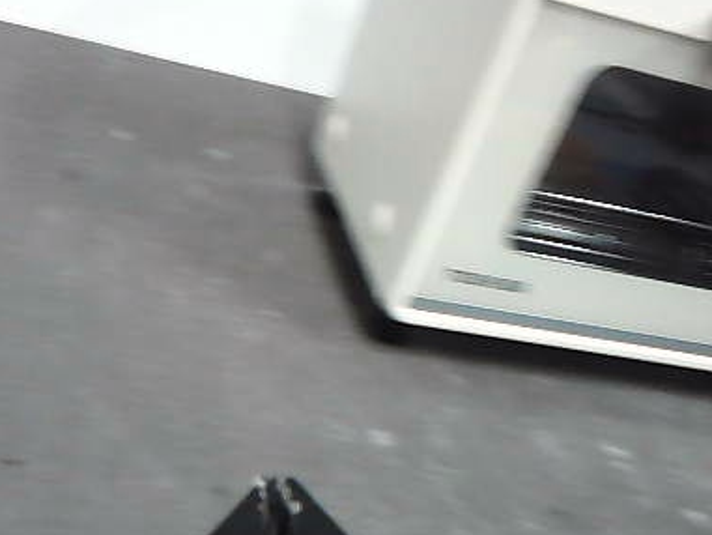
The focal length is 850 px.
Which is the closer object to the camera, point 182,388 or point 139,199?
point 182,388

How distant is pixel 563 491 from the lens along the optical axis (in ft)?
1.219

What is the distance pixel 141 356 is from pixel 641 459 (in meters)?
0.242

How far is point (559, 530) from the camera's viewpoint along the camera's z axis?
0.348 m

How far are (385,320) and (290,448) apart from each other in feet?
0.440

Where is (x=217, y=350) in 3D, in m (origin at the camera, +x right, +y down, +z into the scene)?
(-0.063, 0.038, 0.380)

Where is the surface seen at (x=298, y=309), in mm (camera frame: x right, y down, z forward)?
(-30, 22, 436)

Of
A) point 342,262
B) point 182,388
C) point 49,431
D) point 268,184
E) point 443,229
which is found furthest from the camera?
point 268,184

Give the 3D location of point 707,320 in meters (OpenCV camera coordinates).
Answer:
(0.177, 0.028, 0.451)

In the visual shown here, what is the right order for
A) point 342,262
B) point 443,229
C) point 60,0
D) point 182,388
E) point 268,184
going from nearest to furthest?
point 182,388 → point 443,229 → point 342,262 → point 268,184 → point 60,0

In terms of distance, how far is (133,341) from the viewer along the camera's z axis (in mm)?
364

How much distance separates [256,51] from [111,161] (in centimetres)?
27.3

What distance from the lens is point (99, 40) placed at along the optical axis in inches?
28.20

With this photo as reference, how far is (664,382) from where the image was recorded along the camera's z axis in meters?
0.495

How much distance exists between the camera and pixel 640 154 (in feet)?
1.271

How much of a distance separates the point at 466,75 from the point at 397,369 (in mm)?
140

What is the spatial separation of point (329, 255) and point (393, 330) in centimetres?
7.8

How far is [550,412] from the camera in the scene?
1.397ft

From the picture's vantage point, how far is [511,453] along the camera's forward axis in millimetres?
385

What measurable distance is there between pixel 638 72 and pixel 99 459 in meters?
0.262

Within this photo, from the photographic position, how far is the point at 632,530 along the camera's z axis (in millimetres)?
364

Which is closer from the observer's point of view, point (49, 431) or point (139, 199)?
point (49, 431)

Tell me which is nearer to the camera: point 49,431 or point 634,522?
point 49,431
